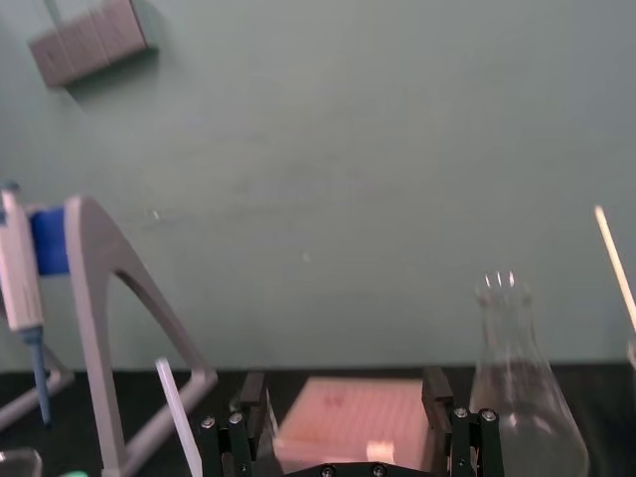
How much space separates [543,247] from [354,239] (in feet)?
0.978

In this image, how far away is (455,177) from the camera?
0.601 metres

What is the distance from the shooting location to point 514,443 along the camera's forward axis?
0.266 meters

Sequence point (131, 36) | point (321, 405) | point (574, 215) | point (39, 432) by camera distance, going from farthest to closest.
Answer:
point (131, 36) → point (574, 215) → point (39, 432) → point (321, 405)

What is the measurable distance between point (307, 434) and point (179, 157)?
606 mm

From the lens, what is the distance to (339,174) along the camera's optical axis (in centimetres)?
66.1

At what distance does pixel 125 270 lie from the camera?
0.407m

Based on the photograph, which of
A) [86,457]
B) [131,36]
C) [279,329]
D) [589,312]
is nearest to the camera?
[86,457]

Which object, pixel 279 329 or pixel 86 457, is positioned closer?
pixel 86 457

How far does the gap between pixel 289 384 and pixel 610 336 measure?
50.9 cm

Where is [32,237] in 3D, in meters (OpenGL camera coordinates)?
(-0.294, 0.008, -0.394)

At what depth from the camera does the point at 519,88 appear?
53.5 centimetres

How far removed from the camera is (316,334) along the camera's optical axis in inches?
31.20

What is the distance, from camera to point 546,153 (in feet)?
1.805

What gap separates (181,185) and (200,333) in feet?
1.138

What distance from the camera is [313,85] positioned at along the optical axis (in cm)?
62.4

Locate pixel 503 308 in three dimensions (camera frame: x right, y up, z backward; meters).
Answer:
(0.117, -0.041, -0.251)

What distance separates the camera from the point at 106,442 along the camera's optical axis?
1.225 feet

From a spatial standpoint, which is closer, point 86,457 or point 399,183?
point 86,457

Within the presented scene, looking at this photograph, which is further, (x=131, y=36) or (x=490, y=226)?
(x=131, y=36)

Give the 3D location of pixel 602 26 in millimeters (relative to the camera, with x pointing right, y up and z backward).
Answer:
(349, 272, -483)

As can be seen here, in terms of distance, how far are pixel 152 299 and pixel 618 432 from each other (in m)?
0.447

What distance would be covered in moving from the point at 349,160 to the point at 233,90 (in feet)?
0.772
